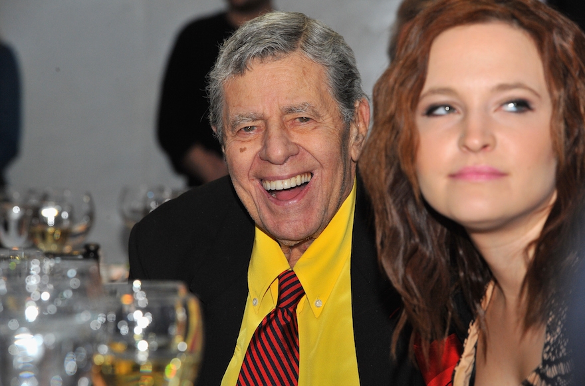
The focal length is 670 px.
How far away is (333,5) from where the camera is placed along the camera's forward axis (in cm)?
447

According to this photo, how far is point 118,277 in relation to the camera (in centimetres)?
226

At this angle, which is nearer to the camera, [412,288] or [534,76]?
[534,76]

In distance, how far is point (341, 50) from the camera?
175cm

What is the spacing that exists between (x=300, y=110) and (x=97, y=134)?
3.44m

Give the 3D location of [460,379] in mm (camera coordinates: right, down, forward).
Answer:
(334, 370, 1332)

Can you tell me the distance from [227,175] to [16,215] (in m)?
0.74

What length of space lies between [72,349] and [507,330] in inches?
33.4

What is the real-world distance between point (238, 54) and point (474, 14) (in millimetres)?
714

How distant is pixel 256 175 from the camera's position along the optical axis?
1.74 metres

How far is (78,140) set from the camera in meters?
4.81

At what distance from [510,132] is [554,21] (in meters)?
0.22

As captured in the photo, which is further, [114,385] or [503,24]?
[503,24]

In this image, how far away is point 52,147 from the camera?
486 centimetres

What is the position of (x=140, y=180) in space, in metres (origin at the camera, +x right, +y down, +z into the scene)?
(-1.09, -0.09, 4.79)

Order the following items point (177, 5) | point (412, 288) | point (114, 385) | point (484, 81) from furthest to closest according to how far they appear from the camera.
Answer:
point (177, 5)
point (412, 288)
point (484, 81)
point (114, 385)

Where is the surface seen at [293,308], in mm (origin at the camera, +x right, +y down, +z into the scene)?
(2, 288, 1671)

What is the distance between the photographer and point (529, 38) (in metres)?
1.10

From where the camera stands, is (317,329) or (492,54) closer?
(492,54)

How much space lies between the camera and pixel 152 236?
1.87m

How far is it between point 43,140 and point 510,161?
438 cm

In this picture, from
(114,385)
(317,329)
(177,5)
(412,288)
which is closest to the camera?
(114,385)

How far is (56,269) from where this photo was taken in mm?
967
